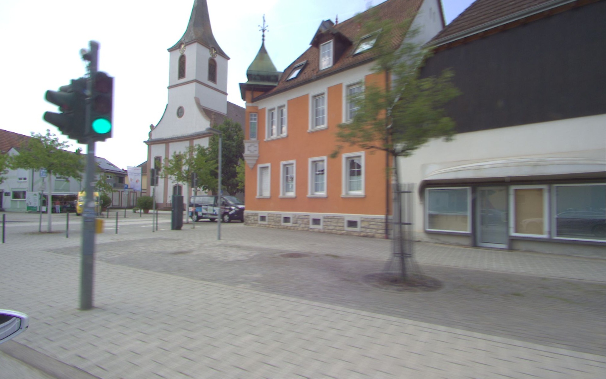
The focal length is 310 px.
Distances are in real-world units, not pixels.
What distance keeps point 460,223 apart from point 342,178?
557 centimetres

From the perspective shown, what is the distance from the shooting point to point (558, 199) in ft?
30.3

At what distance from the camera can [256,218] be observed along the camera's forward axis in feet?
62.9

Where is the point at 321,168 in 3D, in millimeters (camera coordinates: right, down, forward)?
(1098, -1555, 18498)

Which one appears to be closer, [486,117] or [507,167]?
[507,167]

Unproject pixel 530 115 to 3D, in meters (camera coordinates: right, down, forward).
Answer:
(7.25, -2.45, 9.88)

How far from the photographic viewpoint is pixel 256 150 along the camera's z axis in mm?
19425

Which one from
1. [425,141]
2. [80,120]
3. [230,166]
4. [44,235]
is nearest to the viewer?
[80,120]

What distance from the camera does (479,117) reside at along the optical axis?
35.8 ft

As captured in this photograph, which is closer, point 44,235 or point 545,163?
point 545,163

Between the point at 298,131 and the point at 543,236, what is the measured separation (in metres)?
11.7

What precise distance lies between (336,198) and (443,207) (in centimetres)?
508

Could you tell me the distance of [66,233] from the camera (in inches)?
572

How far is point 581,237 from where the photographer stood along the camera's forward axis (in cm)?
897

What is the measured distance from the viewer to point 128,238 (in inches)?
487

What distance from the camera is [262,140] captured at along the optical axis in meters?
19.2

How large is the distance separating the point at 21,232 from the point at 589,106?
22.9m

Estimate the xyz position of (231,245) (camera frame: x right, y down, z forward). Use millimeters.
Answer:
(-2451, 1635, 10510)

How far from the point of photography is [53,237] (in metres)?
12.4

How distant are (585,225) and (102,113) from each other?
1184cm

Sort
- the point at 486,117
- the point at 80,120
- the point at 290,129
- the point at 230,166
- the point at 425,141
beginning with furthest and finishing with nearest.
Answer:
the point at 230,166 > the point at 290,129 > the point at 486,117 > the point at 425,141 > the point at 80,120

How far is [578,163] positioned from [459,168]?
10.1ft
